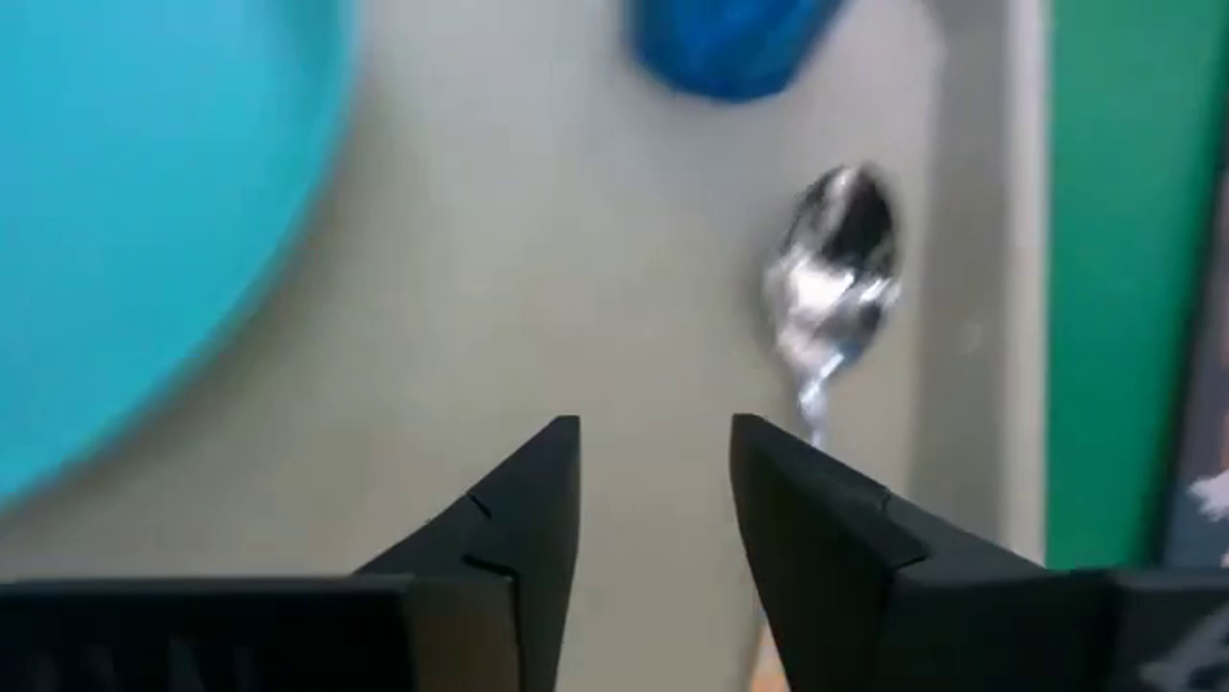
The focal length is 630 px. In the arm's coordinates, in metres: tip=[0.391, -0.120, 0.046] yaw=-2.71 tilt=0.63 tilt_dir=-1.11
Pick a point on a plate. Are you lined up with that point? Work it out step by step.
Plate: pixel (133, 212)
Going straight down, the gripper lands at: (661, 472)
Offset right in the image ≈ -0.140 m
Offset up in the image ≈ 0.067 m
Image right, in the arm's axes = (cos(yaw), sin(yaw)) = (cos(-2.71), sin(-2.71)) = (-0.908, -0.418)
Image up, in the arm's axes = (-sin(yaw), cos(yaw)) = (0.418, -0.908)
Move = offset right × image right + offset up × image up = -0.140 × (-0.908, -0.418) + 0.067 × (0.418, -0.908) = (0.155, -0.002) m
Goal = tip + move = (0.391, -0.120) + (0.155, -0.002) = (0.546, -0.122) m
Distance to move = √(0.155² + (-0.002)²) = 0.155 m
Lined up (within 0.02 m)? 0.155 ≥ 0.02, so no
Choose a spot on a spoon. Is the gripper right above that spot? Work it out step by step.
Spoon: pixel (836, 250)
Going straight down, the gripper lands at: (661, 472)
Offset right in the image ≈ 0.048 m
Offset up in the image ≈ 0.057 m
Image right, in the arm's axes = (cos(yaw), sin(yaw)) = (cos(-2.71), sin(-2.71)) = (-0.908, -0.418)
Image up, in the arm's axes = (-sin(yaw), cos(yaw)) = (0.418, -0.908)
Move = offset right × image right + offset up × image up = 0.048 × (-0.908, -0.418) + 0.057 × (0.418, -0.908) = (-0.020, -0.072) m
Goal = tip + move = (0.391, -0.120) + (-0.020, -0.072) = (0.371, -0.192) m
Distance to move = √((-0.020)² + (-0.072)²) = 0.075 m
Lined up (within 0.02 m)? 0.075 ≥ 0.02, so no
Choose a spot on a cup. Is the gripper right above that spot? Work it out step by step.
Cup: pixel (730, 39)
Going straight down, the gripper lands at: (661, 472)
Offset right in the image ≈ 0.021 m
Offset up in the image ≈ 0.113 m
Image right, in the arm's axes = (cos(yaw), sin(yaw)) = (cos(-2.71), sin(-2.71)) = (-0.908, -0.418)
Image up, in the arm's axes = (-sin(yaw), cos(yaw)) = (0.418, -0.908)
Move = offset right × image right + offset up × image up = 0.021 × (-0.908, -0.418) + 0.113 × (0.418, -0.908) = (0.028, -0.111) m
Goal = tip + move = (0.391, -0.120) + (0.028, -0.111) = (0.419, -0.231) m
Distance to move = √(0.028² + (-0.111)²) = 0.114 m
Lined up (within 0.02 m)? 0.114 ≥ 0.02, so no
